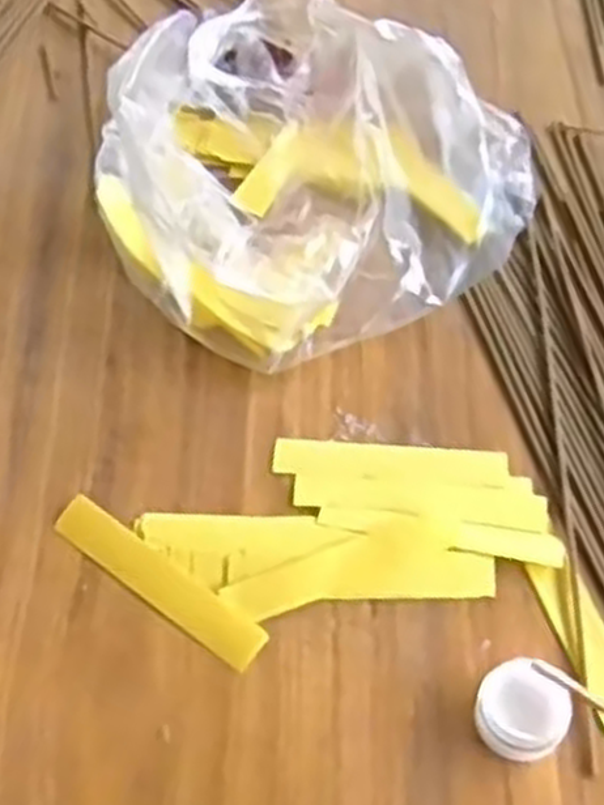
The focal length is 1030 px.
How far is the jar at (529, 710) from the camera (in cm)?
42.1
